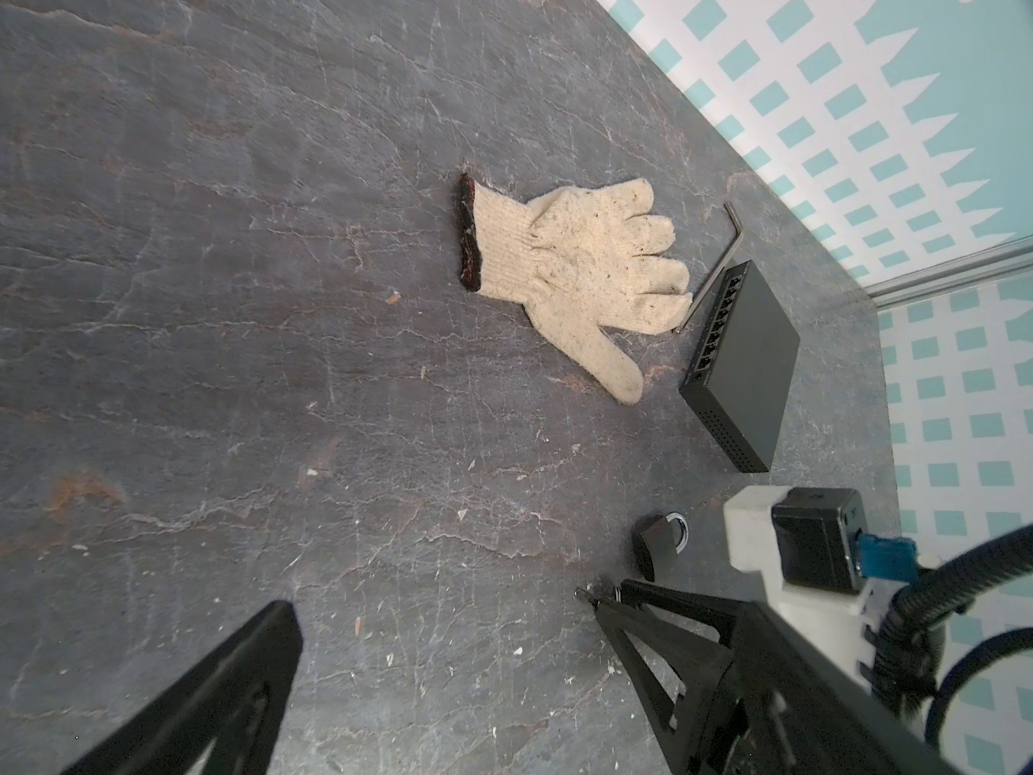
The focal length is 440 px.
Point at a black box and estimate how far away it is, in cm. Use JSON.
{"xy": [738, 377], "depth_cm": 36.3}
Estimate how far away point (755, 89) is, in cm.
48.0
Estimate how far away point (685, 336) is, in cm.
37.6
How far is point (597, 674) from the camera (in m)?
0.261
